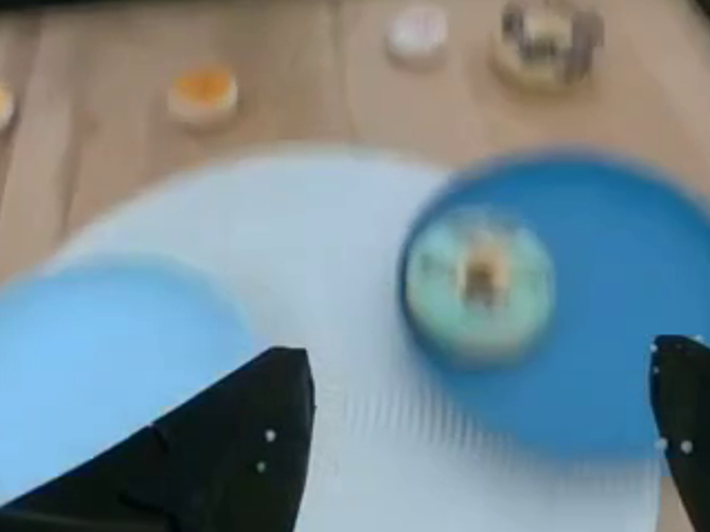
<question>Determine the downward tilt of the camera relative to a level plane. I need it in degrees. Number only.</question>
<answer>54</answer>
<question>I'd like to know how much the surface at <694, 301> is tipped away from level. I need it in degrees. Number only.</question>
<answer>16</answer>
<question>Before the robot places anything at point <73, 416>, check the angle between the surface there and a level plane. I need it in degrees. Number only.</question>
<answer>1</answer>
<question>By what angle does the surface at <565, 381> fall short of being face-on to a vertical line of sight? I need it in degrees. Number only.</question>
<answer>13</answer>
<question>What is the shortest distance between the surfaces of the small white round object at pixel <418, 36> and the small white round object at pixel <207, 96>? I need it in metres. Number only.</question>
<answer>0.121</answer>
